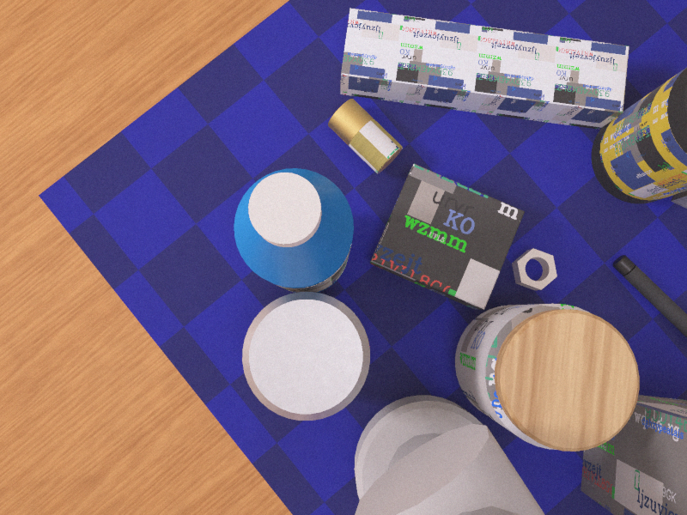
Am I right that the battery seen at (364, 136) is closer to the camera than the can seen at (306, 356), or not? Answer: No.
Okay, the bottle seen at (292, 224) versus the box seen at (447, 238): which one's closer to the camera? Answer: The bottle.
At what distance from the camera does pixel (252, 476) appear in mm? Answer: 1130mm.
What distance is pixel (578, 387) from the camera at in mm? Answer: 317mm.
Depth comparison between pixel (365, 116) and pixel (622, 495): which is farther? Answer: Pixel (365, 116).
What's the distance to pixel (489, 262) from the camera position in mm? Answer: 405mm.
